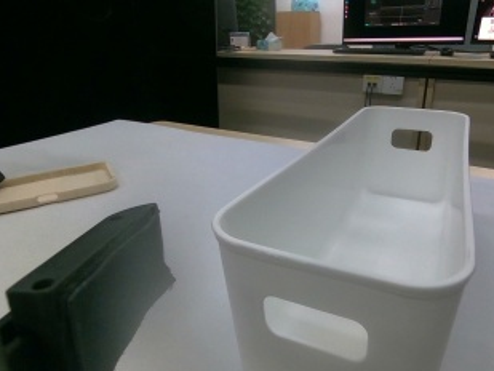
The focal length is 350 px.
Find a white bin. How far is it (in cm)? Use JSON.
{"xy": [362, 240], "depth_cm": 30.0}
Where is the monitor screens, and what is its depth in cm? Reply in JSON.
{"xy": [474, 16], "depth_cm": 154.2}
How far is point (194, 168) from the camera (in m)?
0.460
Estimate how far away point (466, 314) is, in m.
0.227
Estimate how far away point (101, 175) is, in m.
0.440
